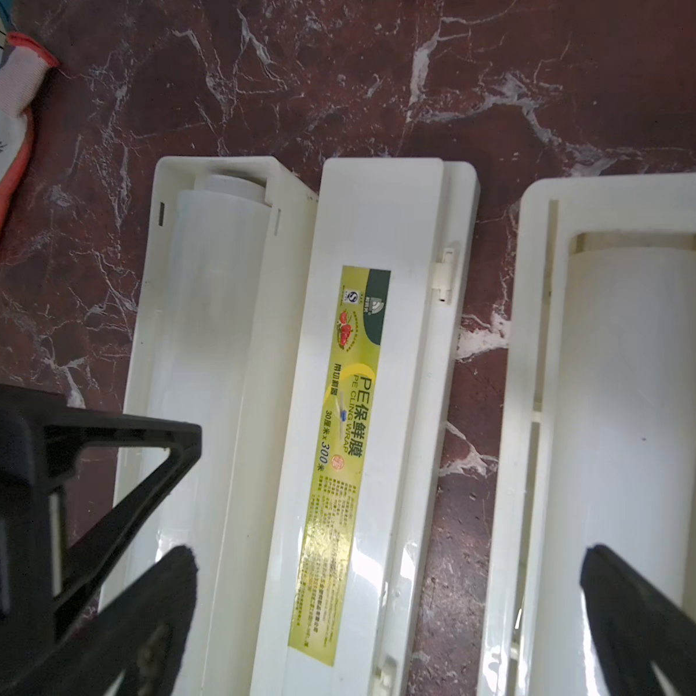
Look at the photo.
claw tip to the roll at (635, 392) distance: 0.11 m
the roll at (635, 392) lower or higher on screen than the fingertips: higher
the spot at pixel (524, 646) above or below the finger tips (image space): below
